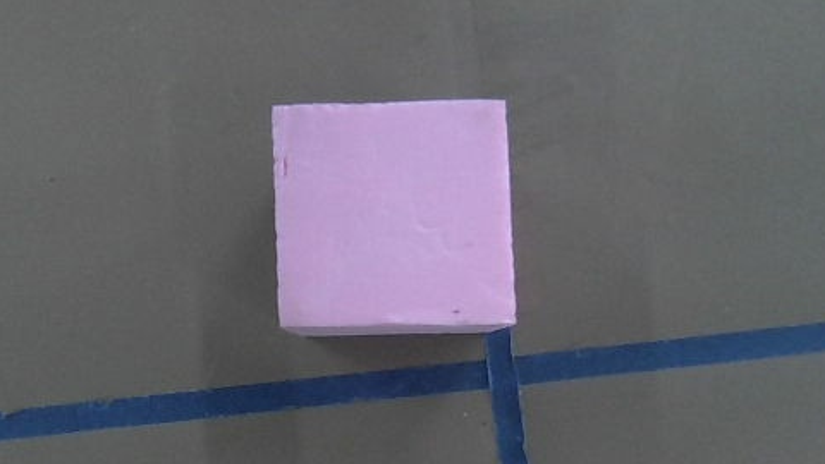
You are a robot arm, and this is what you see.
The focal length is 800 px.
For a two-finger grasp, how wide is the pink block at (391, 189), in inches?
2.4
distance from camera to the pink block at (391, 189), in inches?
8.4
